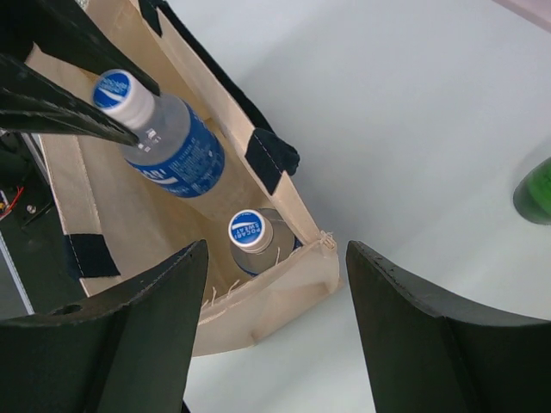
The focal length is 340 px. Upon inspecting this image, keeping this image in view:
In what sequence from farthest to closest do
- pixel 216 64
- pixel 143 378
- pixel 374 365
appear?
pixel 216 64
pixel 374 365
pixel 143 378

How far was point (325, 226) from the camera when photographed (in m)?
0.451

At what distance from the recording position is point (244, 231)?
25.2 centimetres

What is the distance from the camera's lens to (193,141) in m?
0.243

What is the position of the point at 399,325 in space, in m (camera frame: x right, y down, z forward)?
(0.031, 0.030, 0.087)

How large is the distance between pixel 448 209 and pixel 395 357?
384 mm

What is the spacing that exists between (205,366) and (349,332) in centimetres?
18.9

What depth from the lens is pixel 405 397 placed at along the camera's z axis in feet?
0.274

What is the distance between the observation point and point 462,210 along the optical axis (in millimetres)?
421

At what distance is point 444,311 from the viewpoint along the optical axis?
0.073 meters

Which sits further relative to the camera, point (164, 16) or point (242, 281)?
point (242, 281)

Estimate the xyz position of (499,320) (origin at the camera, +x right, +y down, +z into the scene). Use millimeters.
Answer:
(42, 21, 63)

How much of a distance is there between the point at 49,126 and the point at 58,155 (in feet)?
0.272

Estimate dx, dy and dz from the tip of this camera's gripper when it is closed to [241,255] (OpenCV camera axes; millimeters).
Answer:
(-30, 21, 127)

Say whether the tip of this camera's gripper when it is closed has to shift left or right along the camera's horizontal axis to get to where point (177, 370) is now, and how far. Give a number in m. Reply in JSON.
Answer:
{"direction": "left", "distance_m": 0.031}

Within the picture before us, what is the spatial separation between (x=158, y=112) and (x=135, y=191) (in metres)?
0.127

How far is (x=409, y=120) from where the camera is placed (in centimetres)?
47.0

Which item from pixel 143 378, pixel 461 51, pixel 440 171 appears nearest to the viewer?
pixel 143 378

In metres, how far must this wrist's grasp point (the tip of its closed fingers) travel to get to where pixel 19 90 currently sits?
0.145

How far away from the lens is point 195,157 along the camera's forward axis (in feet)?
0.825

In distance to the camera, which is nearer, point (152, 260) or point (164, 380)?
point (164, 380)

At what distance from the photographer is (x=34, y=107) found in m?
0.174

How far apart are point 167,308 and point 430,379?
70 millimetres

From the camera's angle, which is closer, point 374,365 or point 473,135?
point 374,365

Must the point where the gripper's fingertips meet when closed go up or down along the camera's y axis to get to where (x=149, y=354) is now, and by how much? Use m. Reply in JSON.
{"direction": "down", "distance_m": 0.020}

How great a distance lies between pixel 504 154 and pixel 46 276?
0.680m

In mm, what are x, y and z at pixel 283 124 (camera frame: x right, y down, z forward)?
(6, -128, 510)
